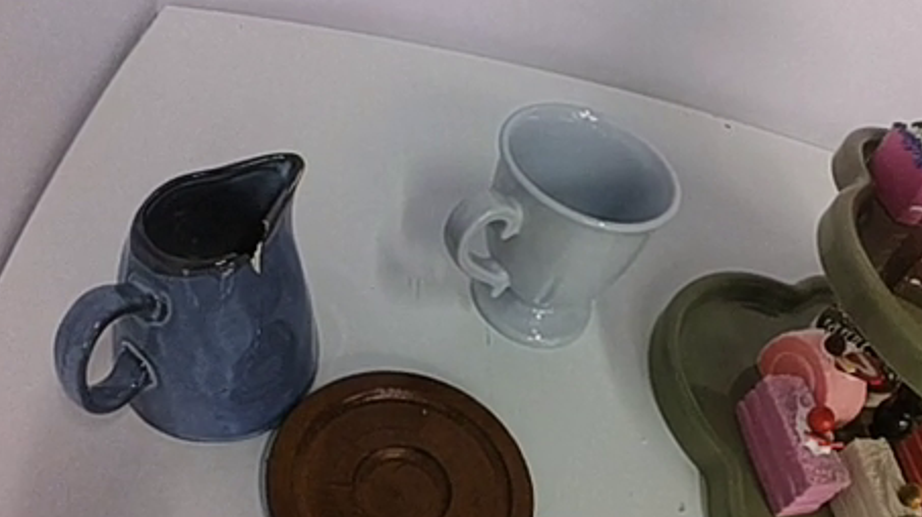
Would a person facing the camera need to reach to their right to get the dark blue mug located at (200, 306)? yes
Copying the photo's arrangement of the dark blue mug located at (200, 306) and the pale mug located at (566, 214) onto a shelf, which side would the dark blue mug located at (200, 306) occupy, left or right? left
